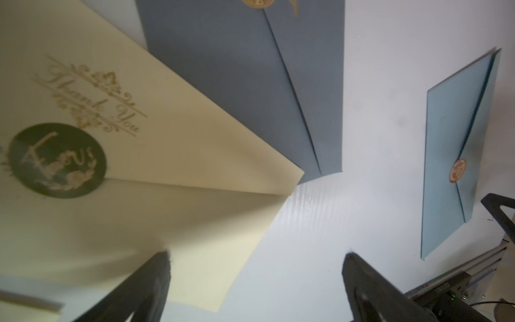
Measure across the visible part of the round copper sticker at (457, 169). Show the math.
Real size: about 3.0 cm
Edge pixels: (451, 182), (463, 159)
Size in the image = sqrt((463 - 451)^2 + (182 - 159)^2) = 26 px
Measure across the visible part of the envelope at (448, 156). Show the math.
Real size: about 22.0 cm
Edge pixels: (432, 250), (465, 67)
Size in the image = sqrt((465 - 432)^2 + (250 - 67)^2) = 186 px
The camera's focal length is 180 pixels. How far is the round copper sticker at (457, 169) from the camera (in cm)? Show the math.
Distance = focal length * real size / size in the image = 180 * 3.0 / 26 = 20.8 cm
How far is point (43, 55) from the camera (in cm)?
7.0
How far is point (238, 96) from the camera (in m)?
0.099
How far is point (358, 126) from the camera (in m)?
0.137
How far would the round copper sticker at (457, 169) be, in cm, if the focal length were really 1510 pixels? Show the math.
Distance = focal length * real size / size in the image = 1510 * 3.0 / 26 = 174.2 cm
